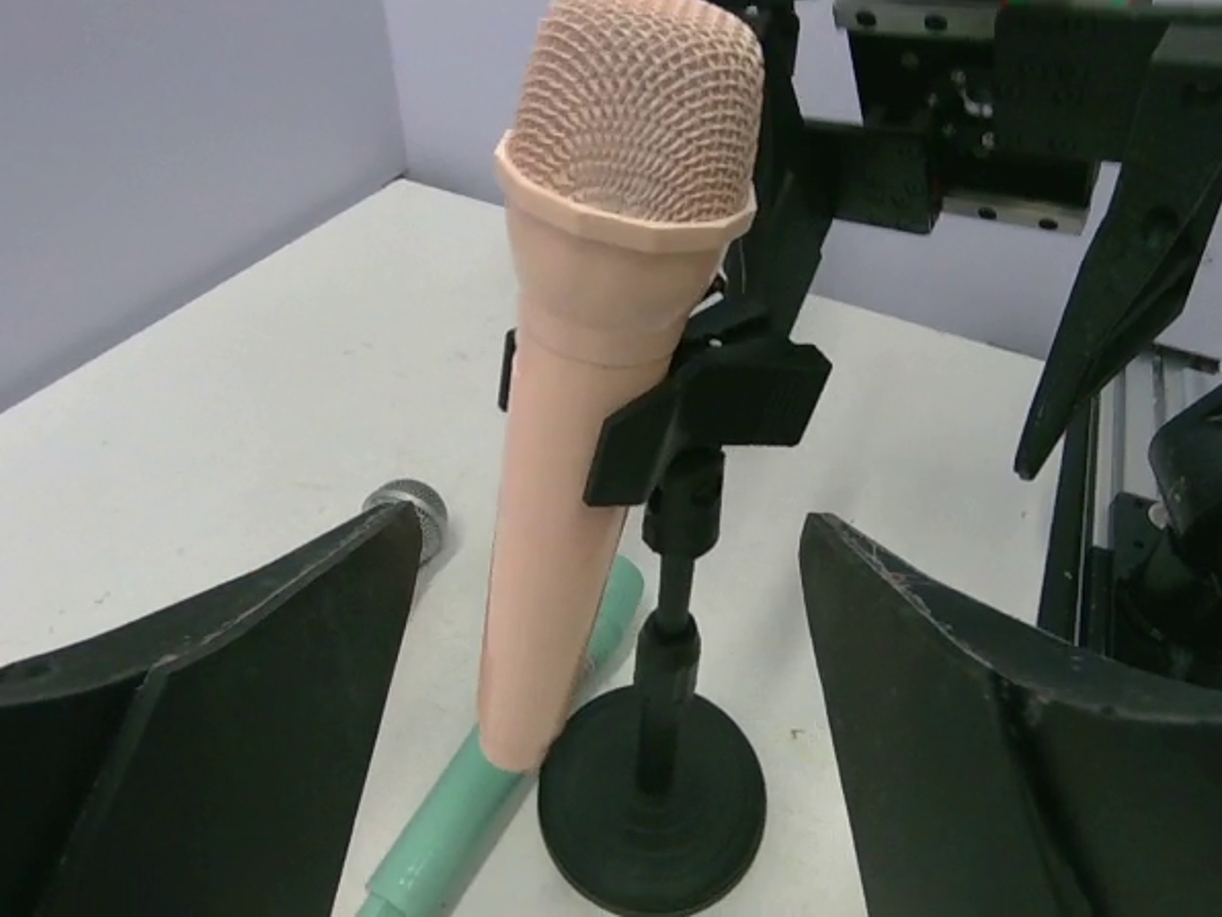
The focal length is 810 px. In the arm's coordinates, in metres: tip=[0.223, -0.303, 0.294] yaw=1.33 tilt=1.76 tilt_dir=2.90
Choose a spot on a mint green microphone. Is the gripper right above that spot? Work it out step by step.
Mint green microphone: pixel (433, 860)
Spot straight below the gripper: below the picture
Offset right in the picture ~ -0.073 m
Offset up in the picture ~ 0.042 m
Picture right, in the arm's axes = (cos(yaw), sin(yaw)) = (cos(1.33), sin(1.33)) = (0.238, 0.971)
Picture up, in the arm's axes = (-sin(yaw), cos(yaw)) = (-0.971, 0.238)
Move = offset right * picture right + offset up * picture up = -0.073 * (0.238, 0.971) + 0.042 * (-0.971, 0.238) = (-0.058, -0.061) m
Target = tip + move = (0.223, -0.303) + (-0.058, -0.061) = (0.165, -0.364) m
Length of the move = sqrt((-0.058)**2 + (-0.061)**2) = 0.084 m
Lined up (within 0.02 m)? 0.084 >= 0.02, so no
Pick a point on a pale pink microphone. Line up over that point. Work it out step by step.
Pale pink microphone: pixel (624, 163)
Spot straight below the gripper: below the picture
Offset right in the picture ~ 0.001 m
Offset up in the picture ~ 0.050 m
Picture right, in the arm's axes = (cos(yaw), sin(yaw)) = (cos(1.33), sin(1.33)) = (0.238, 0.971)
Picture up, in the arm's axes = (-sin(yaw), cos(yaw)) = (-0.971, 0.238)
Move = offset right * picture right + offset up * picture up = 0.001 * (0.238, 0.971) + 0.050 * (-0.971, 0.238) = (-0.048, 0.013) m
Target = tip + move = (0.223, -0.303) + (-0.048, 0.013) = (0.175, -0.290) m
Length of the move = sqrt((-0.048)**2 + 0.013**2) = 0.050 m
Lined up before the move (within 0.02 m)? 0.050 >= 0.02, so no
